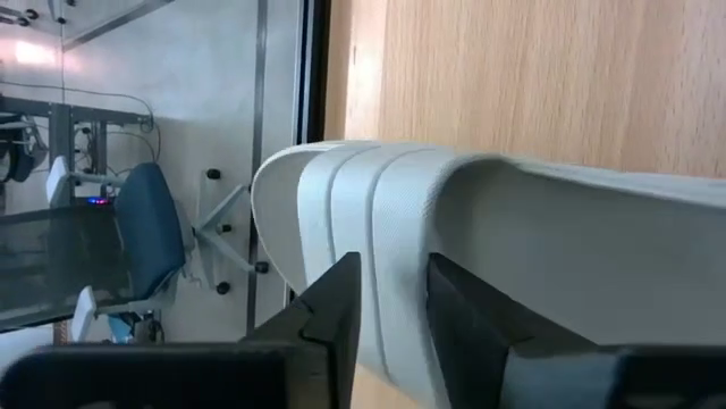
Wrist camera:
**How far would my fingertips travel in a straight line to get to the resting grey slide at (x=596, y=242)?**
94 mm

